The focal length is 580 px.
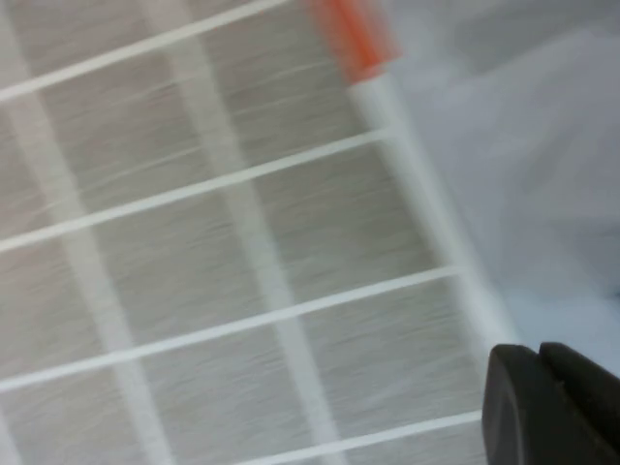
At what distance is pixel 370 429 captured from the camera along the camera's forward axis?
0.586 ft

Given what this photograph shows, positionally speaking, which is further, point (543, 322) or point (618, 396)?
point (543, 322)

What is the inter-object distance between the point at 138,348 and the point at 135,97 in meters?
0.077

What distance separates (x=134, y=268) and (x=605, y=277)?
139 millimetres

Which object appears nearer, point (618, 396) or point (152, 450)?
point (618, 396)

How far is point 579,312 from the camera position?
0.169m

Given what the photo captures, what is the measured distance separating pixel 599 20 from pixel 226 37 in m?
0.104

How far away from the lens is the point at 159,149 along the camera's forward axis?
0.581 feet

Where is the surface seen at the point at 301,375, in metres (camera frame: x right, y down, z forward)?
(-0.001, 0.042, 0.179)

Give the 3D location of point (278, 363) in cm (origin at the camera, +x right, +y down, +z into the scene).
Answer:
(-0.9, 3.8, 18.0)

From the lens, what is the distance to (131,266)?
7.16 inches

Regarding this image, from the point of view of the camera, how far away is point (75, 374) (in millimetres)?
187

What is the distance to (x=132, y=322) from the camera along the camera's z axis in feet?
0.603

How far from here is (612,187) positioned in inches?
6.50

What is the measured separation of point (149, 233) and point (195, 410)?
0.057 m

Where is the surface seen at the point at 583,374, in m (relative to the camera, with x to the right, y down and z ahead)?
(0.045, 0.022, 0.096)

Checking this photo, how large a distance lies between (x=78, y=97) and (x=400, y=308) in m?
0.116

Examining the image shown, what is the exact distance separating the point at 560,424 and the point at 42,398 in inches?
6.45

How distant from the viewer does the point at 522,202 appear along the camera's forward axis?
0.168 metres

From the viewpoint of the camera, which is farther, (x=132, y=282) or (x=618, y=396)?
(x=132, y=282)

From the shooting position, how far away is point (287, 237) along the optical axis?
176 mm
